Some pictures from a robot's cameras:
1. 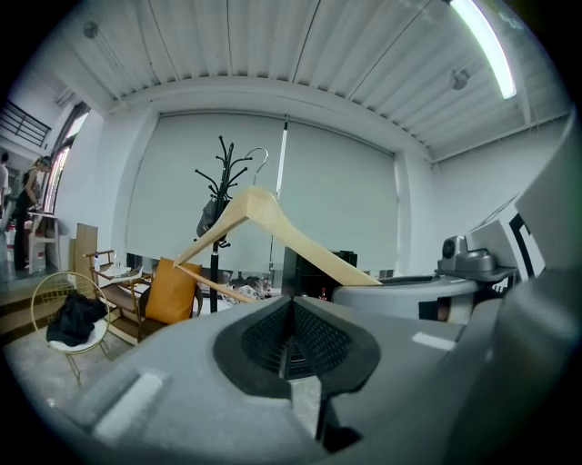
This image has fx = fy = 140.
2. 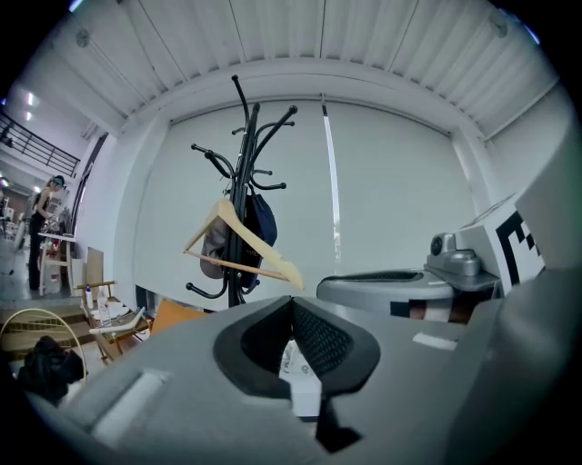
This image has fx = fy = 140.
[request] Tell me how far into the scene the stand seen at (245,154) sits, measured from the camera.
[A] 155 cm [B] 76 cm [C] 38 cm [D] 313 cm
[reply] C
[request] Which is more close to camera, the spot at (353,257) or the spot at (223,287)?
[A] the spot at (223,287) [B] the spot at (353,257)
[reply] A
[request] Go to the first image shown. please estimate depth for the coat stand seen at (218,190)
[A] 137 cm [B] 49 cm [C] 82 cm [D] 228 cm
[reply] C
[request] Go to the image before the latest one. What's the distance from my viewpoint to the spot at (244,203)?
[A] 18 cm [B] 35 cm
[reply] A
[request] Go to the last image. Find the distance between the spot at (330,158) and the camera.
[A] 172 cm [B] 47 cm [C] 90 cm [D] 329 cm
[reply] C
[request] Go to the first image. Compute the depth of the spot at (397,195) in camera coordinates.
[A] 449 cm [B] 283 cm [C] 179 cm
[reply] C
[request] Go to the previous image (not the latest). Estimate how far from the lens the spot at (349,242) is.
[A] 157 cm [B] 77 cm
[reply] A
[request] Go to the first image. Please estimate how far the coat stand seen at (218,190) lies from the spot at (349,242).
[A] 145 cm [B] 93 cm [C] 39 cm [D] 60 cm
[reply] A
